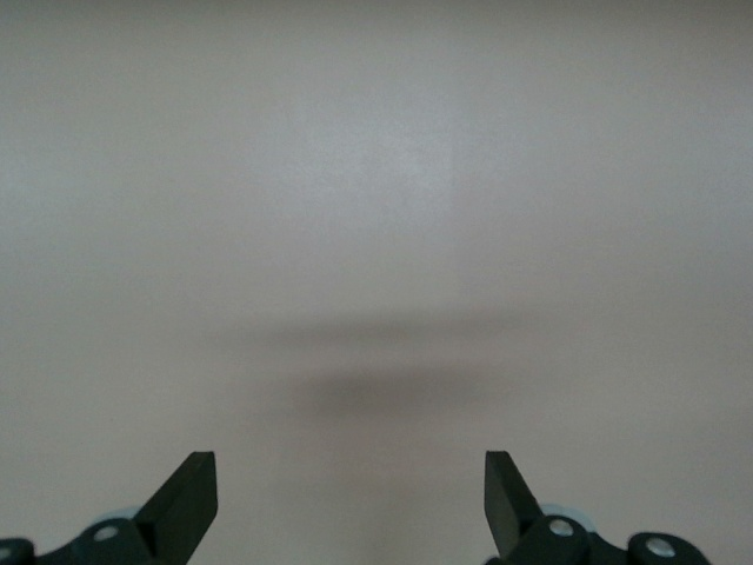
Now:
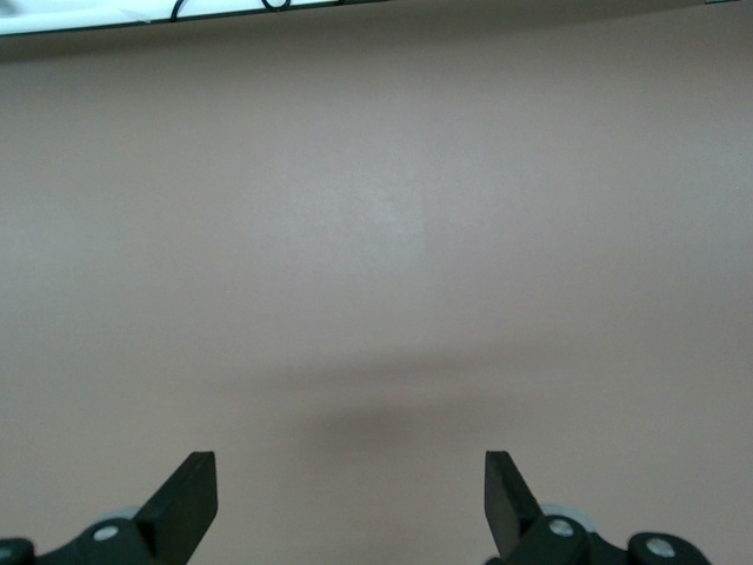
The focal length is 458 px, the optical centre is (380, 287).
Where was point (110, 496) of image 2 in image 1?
[101, 449]
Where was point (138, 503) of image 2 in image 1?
[131, 458]
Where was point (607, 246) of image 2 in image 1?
[649, 216]
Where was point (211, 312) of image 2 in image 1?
[214, 262]
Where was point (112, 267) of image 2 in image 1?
[107, 207]
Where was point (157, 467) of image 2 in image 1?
[152, 423]
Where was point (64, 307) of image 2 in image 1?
[54, 248]
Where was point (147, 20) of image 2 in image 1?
out of view
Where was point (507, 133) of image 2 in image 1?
[552, 83]
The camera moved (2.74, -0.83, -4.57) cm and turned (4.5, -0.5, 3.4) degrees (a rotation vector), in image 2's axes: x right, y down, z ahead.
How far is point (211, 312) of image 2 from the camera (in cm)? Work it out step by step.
Match in image 1: (214, 262)
Lens distortion: small
Without the rotation = (214, 262) rotated by (-4.5, 0.5, -3.4) degrees = (218, 308)
Disparity in x = 218 - 211 = 7 px, too small to triangulate
Depth ≈ 60.8 cm
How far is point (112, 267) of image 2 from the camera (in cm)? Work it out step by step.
Match in image 1: (107, 207)
Lens distortion: small
Without the rotation = (107, 207) rotated by (-4.5, 0.5, -3.4) degrees = (112, 260)
Disparity in y = 260 - 267 = -7 px, too small to triangulate
Depth ≈ 60.8 cm
